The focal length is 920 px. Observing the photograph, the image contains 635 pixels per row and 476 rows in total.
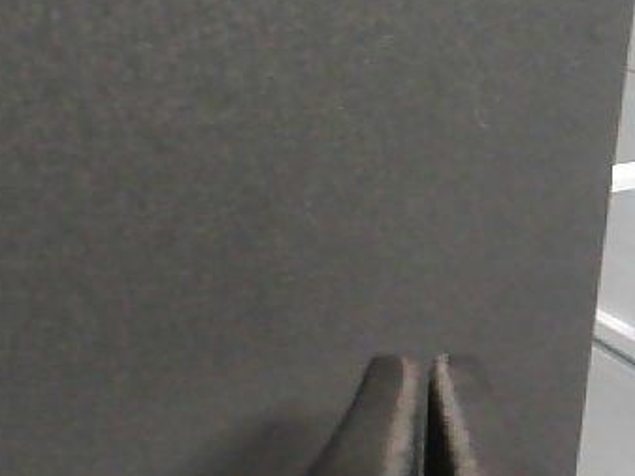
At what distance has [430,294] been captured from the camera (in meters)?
0.17

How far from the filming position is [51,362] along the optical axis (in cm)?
13.2

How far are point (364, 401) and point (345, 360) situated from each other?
56 mm

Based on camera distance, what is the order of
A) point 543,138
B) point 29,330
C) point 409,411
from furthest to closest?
point 543,138
point 29,330
point 409,411

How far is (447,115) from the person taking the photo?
0.493 feet

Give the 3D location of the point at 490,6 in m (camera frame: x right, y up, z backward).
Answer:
(0.028, 0.038, -0.146)

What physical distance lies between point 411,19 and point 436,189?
0.100 ft

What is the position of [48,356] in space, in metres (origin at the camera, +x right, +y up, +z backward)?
(-0.036, -0.016, -0.131)

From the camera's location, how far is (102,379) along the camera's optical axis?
0.14 m

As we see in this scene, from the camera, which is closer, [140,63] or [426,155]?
[140,63]

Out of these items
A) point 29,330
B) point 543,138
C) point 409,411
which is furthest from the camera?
point 543,138

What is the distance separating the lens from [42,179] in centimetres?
12.0

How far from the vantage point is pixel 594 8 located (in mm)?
158

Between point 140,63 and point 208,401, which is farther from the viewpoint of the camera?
point 208,401

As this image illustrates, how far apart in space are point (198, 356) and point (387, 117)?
1.82 inches

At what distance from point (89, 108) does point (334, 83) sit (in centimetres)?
3.6

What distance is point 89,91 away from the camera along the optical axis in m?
0.12

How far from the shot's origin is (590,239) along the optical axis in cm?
18.3

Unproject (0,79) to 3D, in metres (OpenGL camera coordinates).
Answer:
(-0.037, 0.019, -0.113)

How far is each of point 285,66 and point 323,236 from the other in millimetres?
29

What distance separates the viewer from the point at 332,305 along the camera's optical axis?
0.15 meters

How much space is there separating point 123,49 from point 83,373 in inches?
1.81

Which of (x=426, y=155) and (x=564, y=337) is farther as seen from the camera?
(x=564, y=337)
